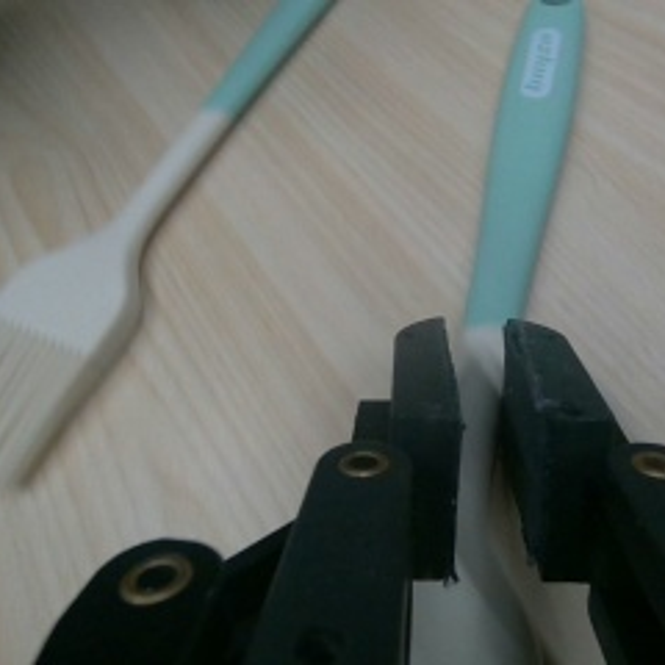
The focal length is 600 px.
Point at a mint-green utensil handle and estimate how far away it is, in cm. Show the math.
Pixel: (536, 106)
Edges: (492, 157), (557, 169)
Size in pixels = √((557 − 492)² + (169 − 157)²) = 66 px
Real size ≈ 1.5 cm
Distance from the camera = focal length × real size ÷ size in pixels = 600 × 1.5 ÷ 66 = 13.6 cm
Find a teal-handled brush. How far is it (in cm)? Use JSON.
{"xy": [34, 356], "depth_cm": 12.5}
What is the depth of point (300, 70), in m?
0.165
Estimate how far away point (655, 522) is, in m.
0.059
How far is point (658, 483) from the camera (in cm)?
6.5
